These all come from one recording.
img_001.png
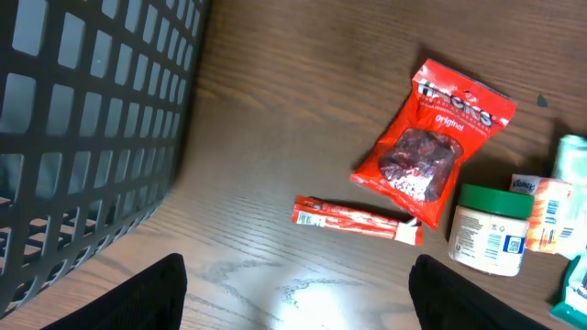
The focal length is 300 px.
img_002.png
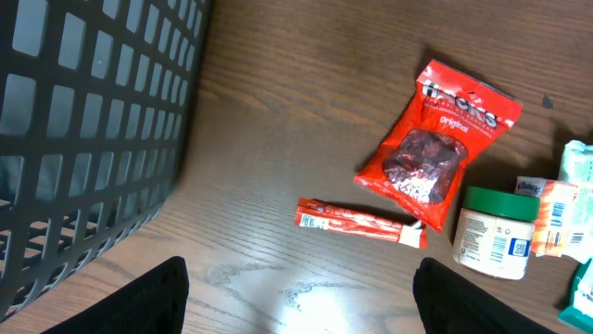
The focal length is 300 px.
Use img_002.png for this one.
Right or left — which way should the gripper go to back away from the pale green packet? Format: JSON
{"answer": "left"}

